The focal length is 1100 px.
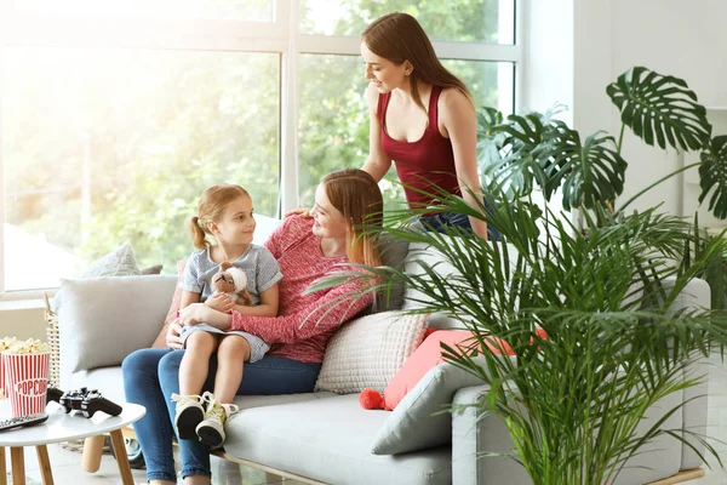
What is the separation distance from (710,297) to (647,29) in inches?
145

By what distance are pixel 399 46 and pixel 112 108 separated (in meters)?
1.88

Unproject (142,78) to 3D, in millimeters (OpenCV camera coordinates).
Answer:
(-1011, -751, 5047)

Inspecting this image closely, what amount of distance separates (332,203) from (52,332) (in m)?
1.34

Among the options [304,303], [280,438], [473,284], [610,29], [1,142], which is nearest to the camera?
[473,284]

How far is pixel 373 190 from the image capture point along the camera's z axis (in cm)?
341

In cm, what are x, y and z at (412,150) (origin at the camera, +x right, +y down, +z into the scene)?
(16, -31, 370)

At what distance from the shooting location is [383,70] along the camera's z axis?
3.62 metres

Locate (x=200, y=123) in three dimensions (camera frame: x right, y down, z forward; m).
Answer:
(-0.77, -0.56, 5.21)

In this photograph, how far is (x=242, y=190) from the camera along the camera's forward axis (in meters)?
3.51

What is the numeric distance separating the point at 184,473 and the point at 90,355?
0.77 meters

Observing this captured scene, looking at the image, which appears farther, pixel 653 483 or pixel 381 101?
pixel 381 101

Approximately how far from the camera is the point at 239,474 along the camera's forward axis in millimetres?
3854

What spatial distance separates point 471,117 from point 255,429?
1259mm

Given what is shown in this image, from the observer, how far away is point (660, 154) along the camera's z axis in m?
6.41

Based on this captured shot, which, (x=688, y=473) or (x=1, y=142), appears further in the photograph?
(x=1, y=142)

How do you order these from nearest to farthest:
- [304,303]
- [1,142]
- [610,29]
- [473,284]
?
[473,284] < [304,303] < [1,142] < [610,29]

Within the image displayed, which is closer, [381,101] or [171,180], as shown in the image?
[381,101]

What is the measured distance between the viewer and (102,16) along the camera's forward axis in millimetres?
4895

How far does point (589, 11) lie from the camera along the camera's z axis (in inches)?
232

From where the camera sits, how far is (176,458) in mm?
3988

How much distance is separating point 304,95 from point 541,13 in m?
1.50

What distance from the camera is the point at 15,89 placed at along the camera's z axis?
476 cm
